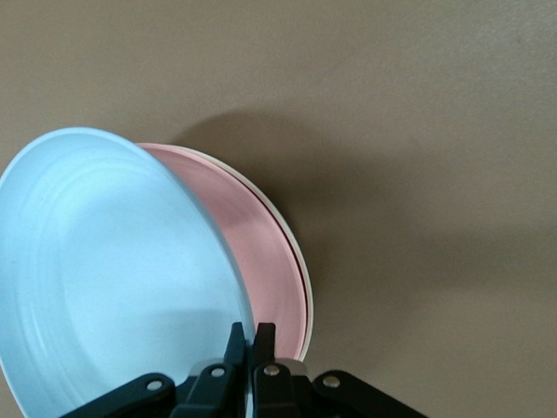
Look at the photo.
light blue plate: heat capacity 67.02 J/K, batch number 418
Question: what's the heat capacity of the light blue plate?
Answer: the light blue plate's heat capacity is 67.02 J/K.

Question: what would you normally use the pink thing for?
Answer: serving or eating food

Question: Camera distance of the pale pink plate at (x=257, y=256), in cm?
Answer: 22.6 cm

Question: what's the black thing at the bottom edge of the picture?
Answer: it's the robot's gripper.

Question: How much distance separates the camera from the beige plate at (x=305, y=285), in cm?
Answer: 21.6 cm

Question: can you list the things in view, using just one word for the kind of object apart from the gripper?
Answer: plates

Question: How far away from the viewer does the light blue plate at (x=97, y=266) sit, in cm?
Answer: 21.3 cm

Question: Is it the point at (x=281, y=394) or the point at (x=43, y=170) that's closer to the camera?
Answer: the point at (x=281, y=394)

